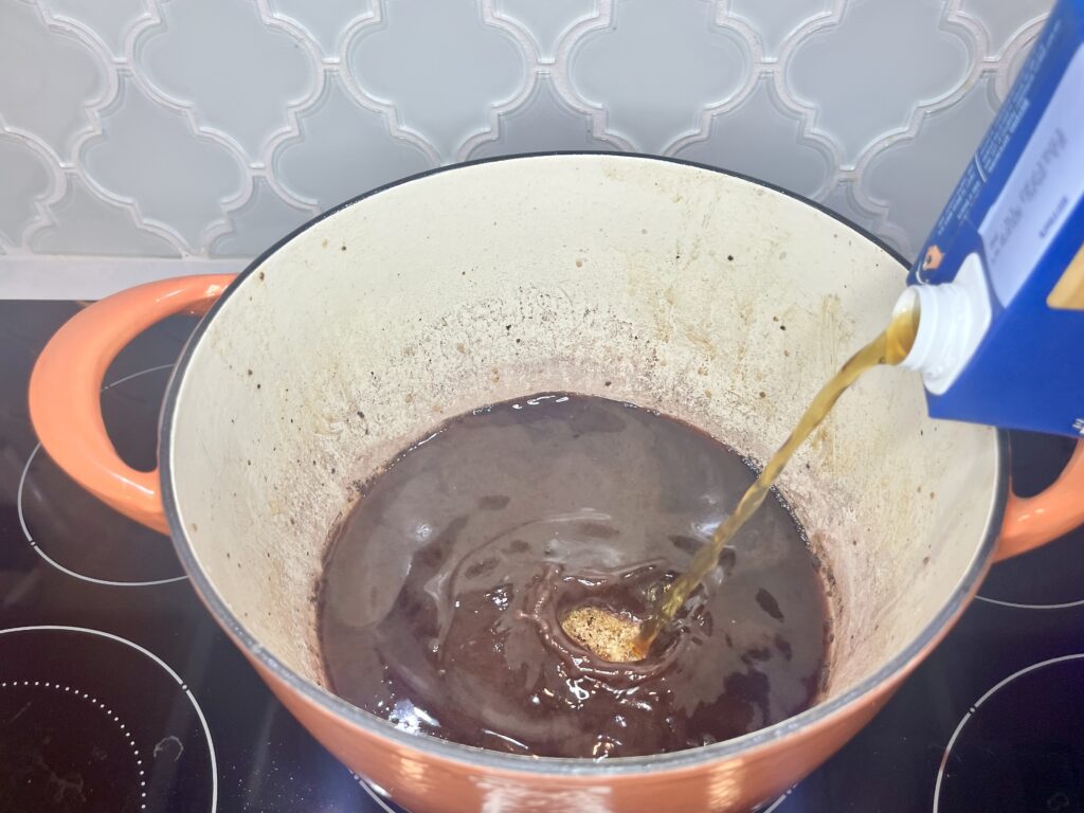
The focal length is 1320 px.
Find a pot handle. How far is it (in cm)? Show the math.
Pixel: (84, 387)
Opposite edges: (82, 485), (136, 287)
Size in pixels = sqrt((136 - 82)**2 + (485 - 287)**2) = 205 px
Real size ~ 7.1 cm
Depth = focal length * real size / size in pixels = 1320 * 7.1 / 205 = 45.7 cm
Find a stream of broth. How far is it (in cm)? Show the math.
Pixel: (773, 469)
Opposite edges: (633, 645), (916, 307)
Size in pixels = sqrt((916 - 633)**2 + (645 - 307)**2) = 441 px
Real size ~ 16.8 cm
Depth = focal length * real size / size in pixels = 1320 * 16.8 / 441 = 50.3 cm
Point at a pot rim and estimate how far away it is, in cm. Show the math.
Pixel: (555, 762)
Opposite edges: (165, 495), (945, 626)
Size in pixels = sqrt((945 - 165)**2 + (626 - 495)**2) = 791 px
Real size ~ 23.3 cm
Depth = focal length * real size / size in pixels = 1320 * 23.3 / 791 = 38.9 cm
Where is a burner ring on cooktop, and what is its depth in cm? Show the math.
Pixel: (106, 513)
Opposite edges: (87, 581), (126, 375)
Size in pixels = sqrt((126 - 87)**2 + (581 - 375)**2) = 210 px
Real size ~ 8.9 cm
Depth = focal length * real size / size in pixels = 1320 * 8.9 / 210 = 55.9 cm
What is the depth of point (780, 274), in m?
0.558
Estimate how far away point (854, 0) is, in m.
0.504
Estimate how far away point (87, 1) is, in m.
0.518
